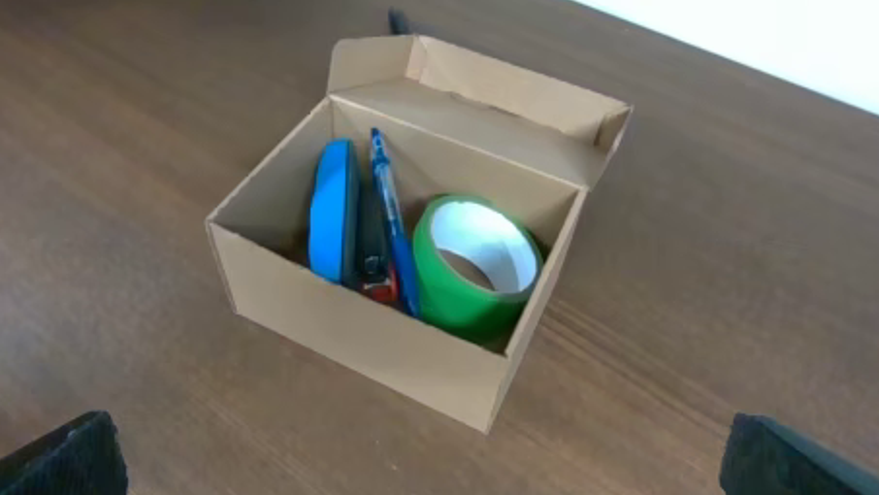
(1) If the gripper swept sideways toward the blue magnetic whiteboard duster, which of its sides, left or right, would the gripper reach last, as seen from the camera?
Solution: Left.
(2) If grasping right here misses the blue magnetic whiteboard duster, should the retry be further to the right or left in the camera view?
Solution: Left.
